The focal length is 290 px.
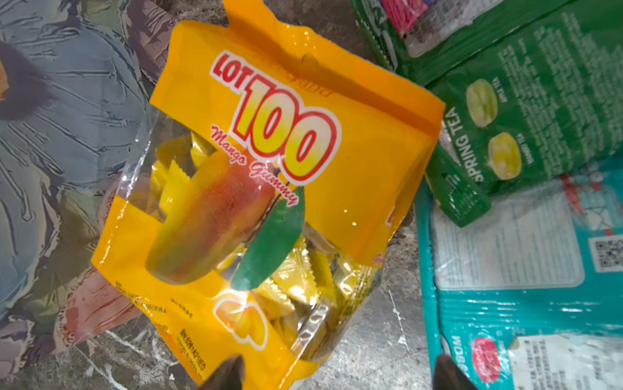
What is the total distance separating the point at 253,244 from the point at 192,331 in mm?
66

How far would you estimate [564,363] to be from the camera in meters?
0.104

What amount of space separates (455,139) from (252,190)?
94 millimetres

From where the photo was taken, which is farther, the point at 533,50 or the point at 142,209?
the point at 142,209

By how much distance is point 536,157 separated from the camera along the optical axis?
0.363 ft

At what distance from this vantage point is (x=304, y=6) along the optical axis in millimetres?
193

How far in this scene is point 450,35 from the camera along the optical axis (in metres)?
0.127

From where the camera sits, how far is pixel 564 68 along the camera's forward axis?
0.344 feet

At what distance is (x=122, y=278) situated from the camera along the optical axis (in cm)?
17.4

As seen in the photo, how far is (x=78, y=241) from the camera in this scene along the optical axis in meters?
0.198

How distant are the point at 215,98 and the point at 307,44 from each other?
1.89 inches

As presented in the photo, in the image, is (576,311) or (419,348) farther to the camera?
(419,348)

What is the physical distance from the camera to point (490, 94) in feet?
0.390

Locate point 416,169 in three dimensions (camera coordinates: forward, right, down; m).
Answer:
(0.119, 0.044, -0.010)

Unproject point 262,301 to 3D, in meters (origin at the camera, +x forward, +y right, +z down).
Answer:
(0.141, -0.023, 0.048)

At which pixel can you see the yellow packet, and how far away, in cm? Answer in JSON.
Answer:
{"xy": [263, 200], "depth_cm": 13.4}

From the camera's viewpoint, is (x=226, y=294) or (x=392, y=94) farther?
(x=226, y=294)

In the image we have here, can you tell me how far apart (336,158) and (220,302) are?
0.092 metres
